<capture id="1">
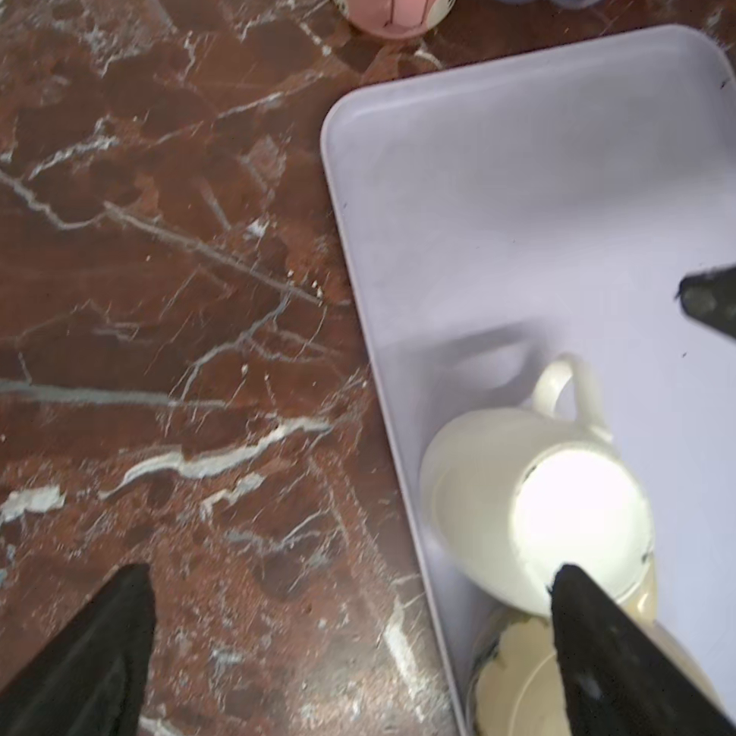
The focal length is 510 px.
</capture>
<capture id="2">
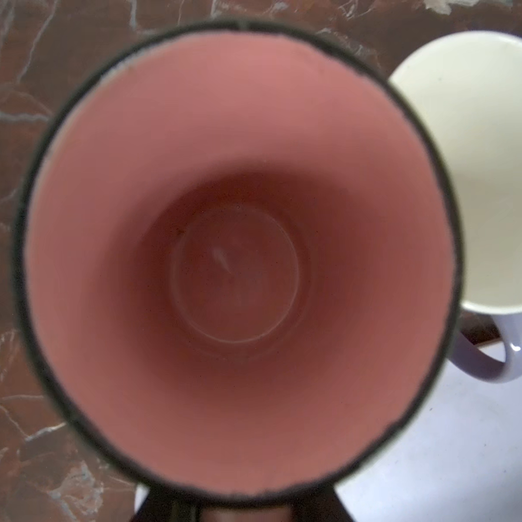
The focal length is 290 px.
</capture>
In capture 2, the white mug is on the right.
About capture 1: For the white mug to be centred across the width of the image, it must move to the left.
